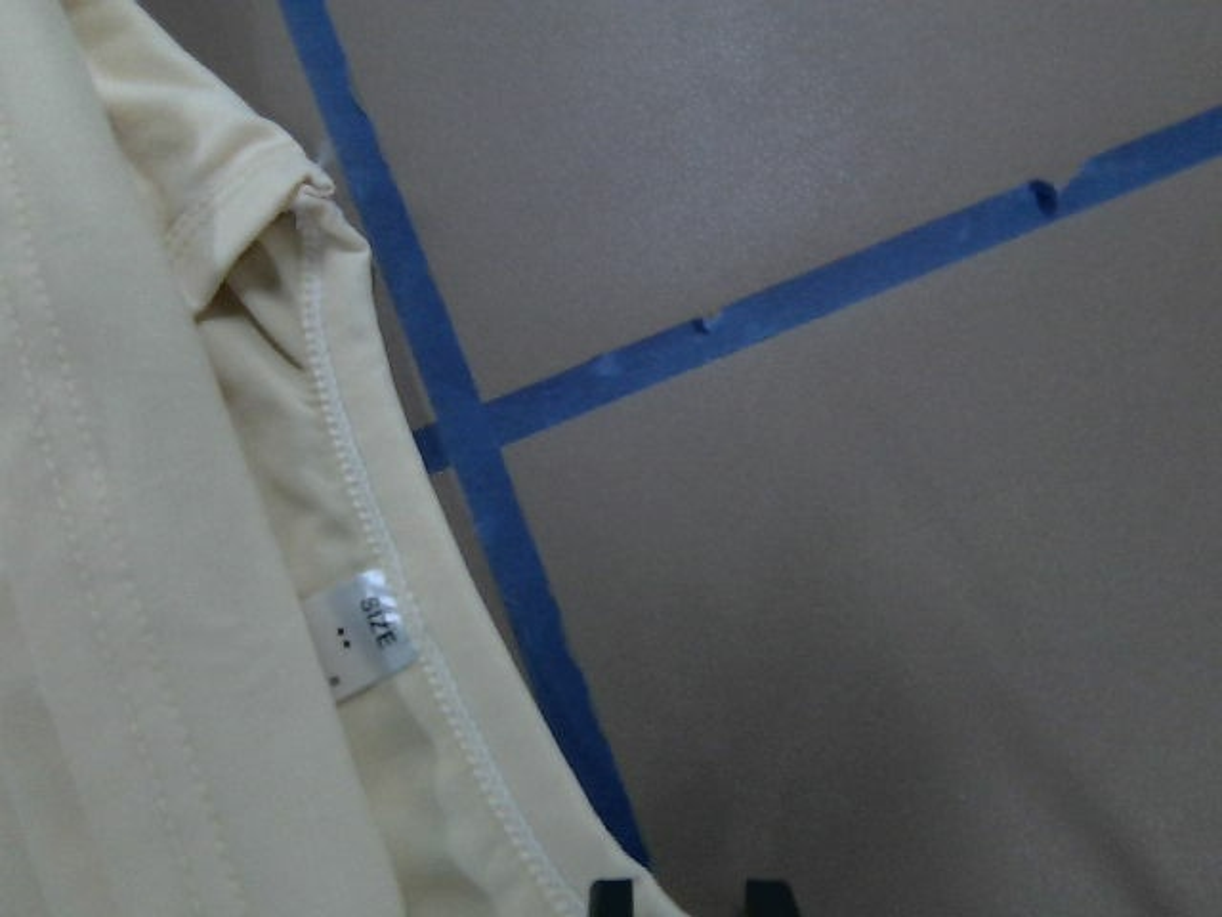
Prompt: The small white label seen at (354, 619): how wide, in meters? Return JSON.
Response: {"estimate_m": 0.018}

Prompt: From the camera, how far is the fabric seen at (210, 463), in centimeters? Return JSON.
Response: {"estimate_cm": 16.9}

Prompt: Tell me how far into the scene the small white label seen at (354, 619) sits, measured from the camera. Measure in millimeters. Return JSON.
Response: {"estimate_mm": 171}

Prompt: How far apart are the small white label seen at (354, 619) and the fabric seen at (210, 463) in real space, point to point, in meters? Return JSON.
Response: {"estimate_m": 0.040}

